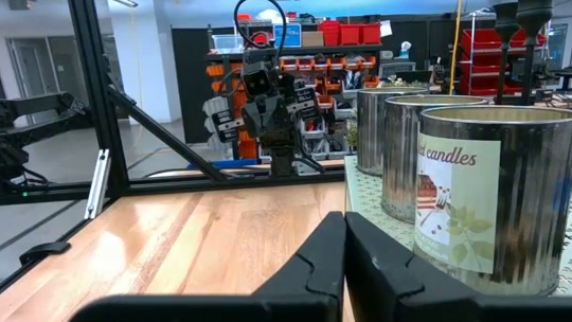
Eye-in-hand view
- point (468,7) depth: 4.41 meters
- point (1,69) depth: 4.81 meters
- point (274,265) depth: 0.46 meters
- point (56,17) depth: 4.70 meters
